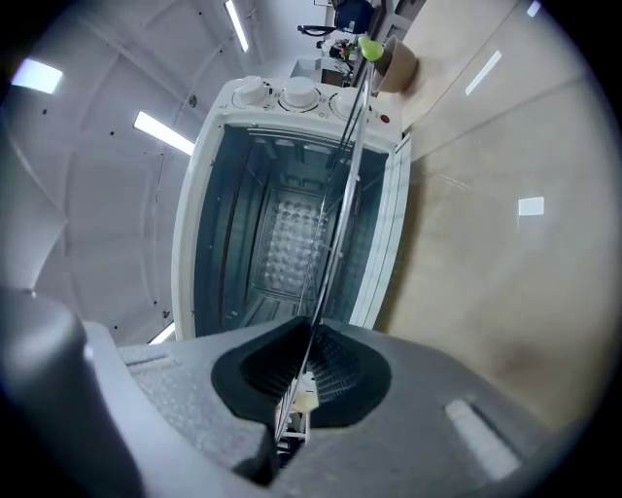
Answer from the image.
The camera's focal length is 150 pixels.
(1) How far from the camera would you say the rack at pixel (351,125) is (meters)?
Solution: 0.135m
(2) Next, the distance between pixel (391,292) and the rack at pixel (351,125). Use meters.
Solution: 0.197m
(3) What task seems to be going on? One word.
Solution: Loading
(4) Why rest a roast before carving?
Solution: Resting helps the meat keep more of its juices when it is cut.
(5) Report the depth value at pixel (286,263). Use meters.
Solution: 0.411m
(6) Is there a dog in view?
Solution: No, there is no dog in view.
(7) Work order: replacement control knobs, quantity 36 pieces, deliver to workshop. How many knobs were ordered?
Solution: 36 pieces
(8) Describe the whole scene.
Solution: A grey and black gripper holds a thin metal rack in front of a white, oven-like appliance with knobs. The appliance sits on a pale, shiny surface, with bright strip lights and some clutter in the background.
